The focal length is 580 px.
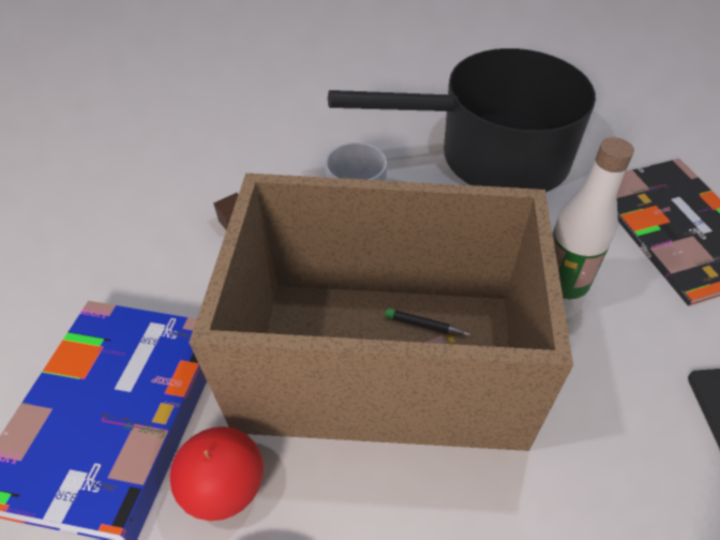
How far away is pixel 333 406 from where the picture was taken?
1.728 feet

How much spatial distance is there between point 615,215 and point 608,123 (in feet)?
1.38

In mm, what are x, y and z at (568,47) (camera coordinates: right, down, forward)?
(390, -416, 1054)

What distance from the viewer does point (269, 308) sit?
0.67 meters

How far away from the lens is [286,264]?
673 millimetres

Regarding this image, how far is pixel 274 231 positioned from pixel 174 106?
437mm

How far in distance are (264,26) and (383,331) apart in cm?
72.7

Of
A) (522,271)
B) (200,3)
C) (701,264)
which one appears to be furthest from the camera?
(200,3)

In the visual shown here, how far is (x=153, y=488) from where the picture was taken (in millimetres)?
547

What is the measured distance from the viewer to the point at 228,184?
828mm

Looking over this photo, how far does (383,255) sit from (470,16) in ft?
2.34

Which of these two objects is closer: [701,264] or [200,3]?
[701,264]

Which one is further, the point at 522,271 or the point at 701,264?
the point at 701,264

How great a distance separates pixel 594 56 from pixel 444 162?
426 millimetres

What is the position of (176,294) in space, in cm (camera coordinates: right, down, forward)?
(-21.8, 2.9, 70.7)

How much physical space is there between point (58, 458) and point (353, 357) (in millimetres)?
301

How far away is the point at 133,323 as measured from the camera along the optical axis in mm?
640

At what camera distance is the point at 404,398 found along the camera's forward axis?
502 mm

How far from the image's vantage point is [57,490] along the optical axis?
0.53 meters

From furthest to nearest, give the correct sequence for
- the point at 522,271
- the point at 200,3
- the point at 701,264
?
the point at 200,3
the point at 701,264
the point at 522,271

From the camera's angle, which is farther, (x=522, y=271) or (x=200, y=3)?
(x=200, y=3)

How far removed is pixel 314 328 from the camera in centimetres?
66.6

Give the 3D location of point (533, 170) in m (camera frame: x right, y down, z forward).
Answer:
(0.233, -0.134, 0.763)
